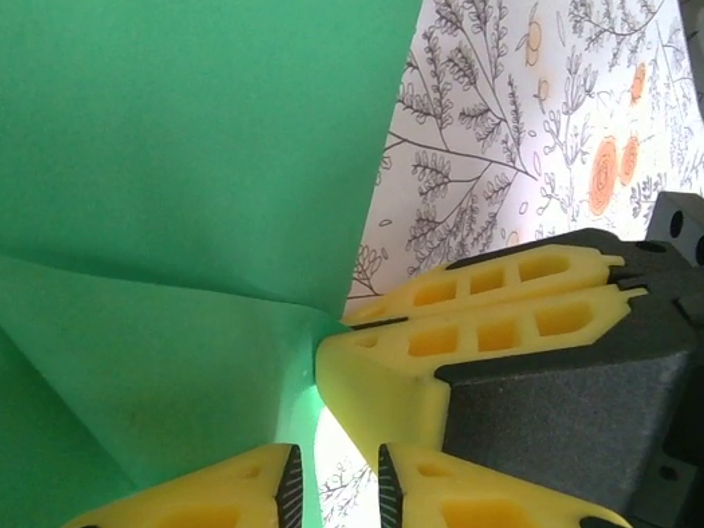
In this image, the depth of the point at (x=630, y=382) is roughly 79 millimetres.
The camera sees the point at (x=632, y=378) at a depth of 79 millimetres.
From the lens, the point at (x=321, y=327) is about 118 millimetres away.
